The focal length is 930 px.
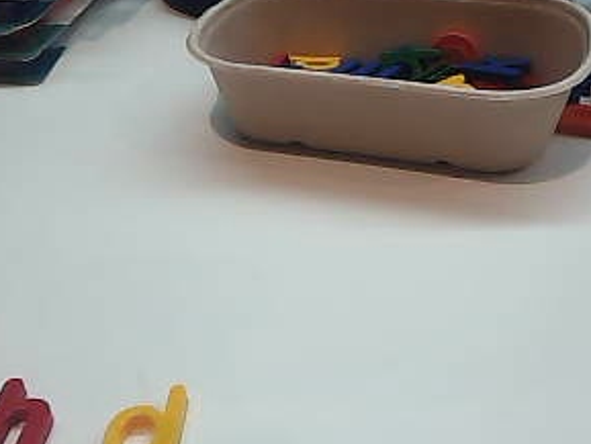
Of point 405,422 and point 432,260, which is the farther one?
point 432,260

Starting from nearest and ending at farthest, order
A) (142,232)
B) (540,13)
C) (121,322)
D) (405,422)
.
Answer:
(405,422) → (121,322) → (142,232) → (540,13)

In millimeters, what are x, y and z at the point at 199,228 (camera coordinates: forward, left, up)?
(395, 41, -2)

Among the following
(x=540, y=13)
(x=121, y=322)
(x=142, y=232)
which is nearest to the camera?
(x=121, y=322)

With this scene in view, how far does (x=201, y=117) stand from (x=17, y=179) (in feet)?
0.315

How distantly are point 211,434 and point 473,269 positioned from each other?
12.3cm

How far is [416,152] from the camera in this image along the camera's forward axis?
0.415 metres

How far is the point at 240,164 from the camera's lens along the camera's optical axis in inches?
17.14

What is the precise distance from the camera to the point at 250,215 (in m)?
0.400

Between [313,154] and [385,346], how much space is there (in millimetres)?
134

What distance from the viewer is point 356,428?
0.301 metres

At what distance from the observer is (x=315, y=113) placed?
0.416m

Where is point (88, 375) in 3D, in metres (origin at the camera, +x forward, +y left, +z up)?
(0.328, 0.071, -0.053)

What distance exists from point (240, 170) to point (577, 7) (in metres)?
0.179

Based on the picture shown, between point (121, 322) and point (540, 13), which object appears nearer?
point (121, 322)

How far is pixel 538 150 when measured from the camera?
16.06 inches

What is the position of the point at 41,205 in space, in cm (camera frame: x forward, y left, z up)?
(41.8, 11.3, 0.8)

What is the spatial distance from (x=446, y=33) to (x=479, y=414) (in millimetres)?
236

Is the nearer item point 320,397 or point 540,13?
point 320,397

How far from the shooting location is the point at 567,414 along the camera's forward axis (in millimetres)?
300

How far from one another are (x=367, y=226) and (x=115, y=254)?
104 mm

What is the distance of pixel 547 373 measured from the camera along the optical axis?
314mm

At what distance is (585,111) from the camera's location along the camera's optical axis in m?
0.440
